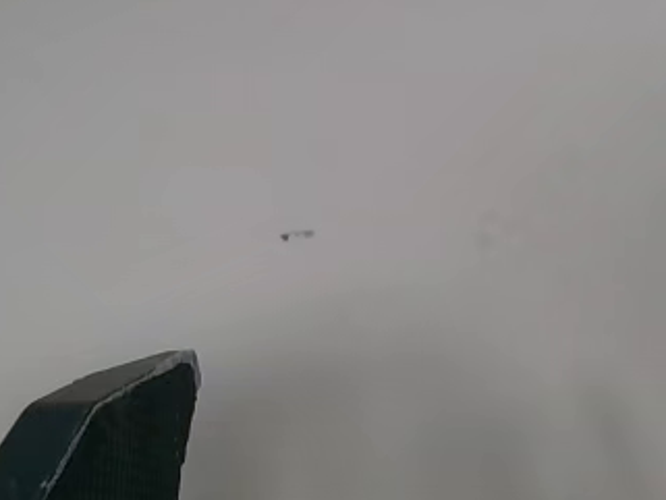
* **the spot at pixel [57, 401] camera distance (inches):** 3.1
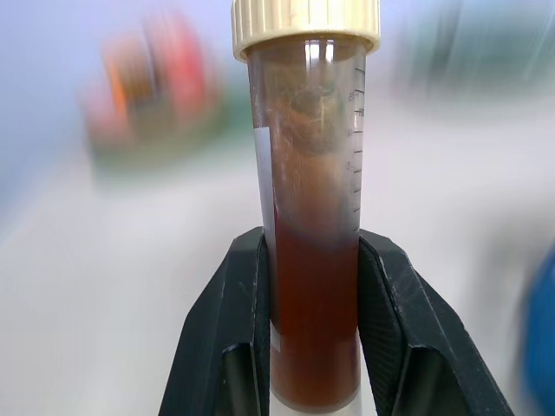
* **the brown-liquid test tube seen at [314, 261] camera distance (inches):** 3.0
